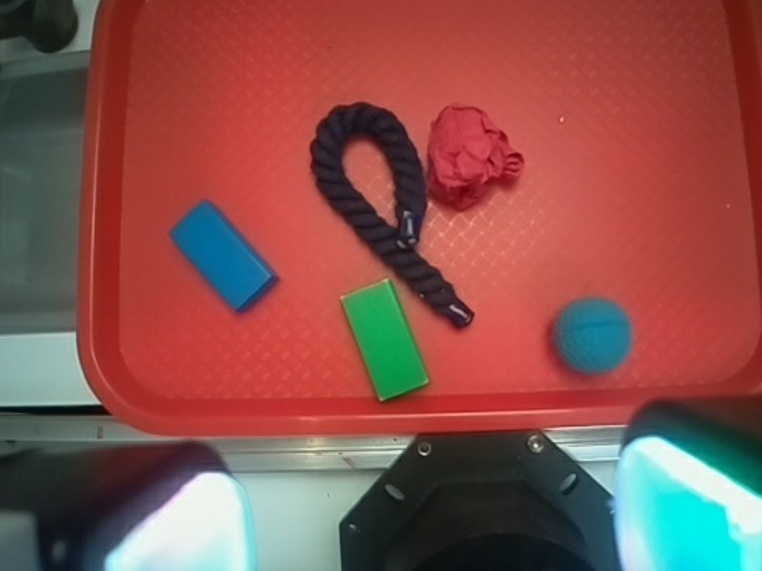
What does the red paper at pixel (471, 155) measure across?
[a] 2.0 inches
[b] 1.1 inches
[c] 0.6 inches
[a] 2.0 inches

